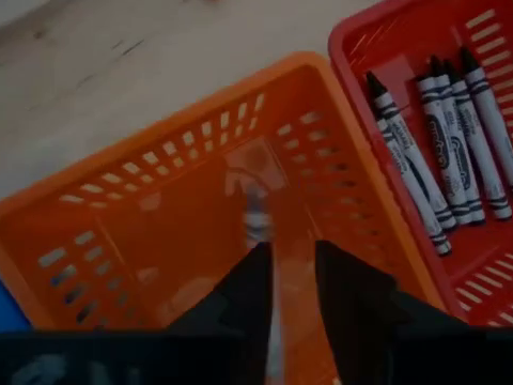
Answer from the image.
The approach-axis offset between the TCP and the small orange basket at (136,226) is 4.5 centimetres.
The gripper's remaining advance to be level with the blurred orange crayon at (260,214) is 5.7 centimetres.
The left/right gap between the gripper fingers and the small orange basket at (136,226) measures 6.9 centimetres to the left.
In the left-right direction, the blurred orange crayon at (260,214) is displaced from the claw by 1.3 centimetres to the left.
